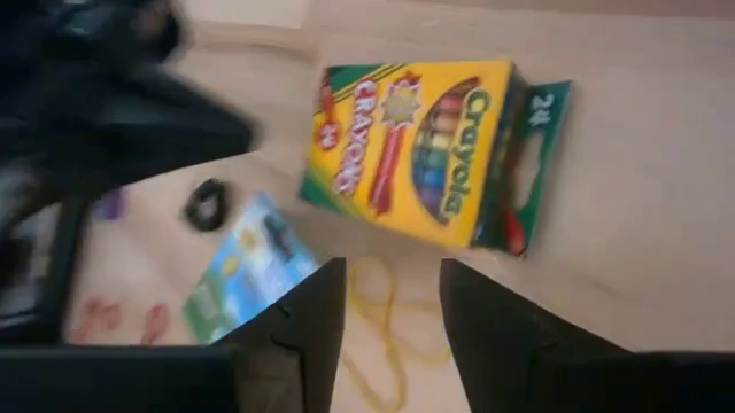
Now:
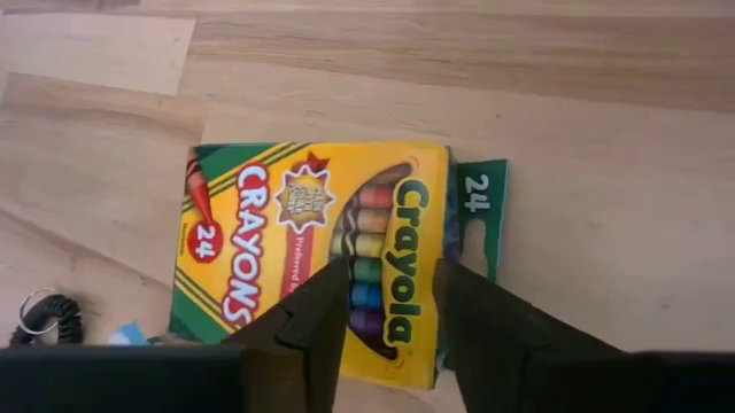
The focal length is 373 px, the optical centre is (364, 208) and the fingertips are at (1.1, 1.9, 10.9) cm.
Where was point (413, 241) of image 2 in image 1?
[474, 138]
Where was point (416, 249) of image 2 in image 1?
[475, 144]
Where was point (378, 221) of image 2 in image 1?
[450, 123]
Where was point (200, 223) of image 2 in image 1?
[326, 122]
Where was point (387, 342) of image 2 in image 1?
[443, 212]
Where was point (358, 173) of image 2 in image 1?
[441, 86]
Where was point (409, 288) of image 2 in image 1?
[465, 173]
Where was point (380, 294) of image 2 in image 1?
[444, 177]
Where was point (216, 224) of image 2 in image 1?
[338, 122]
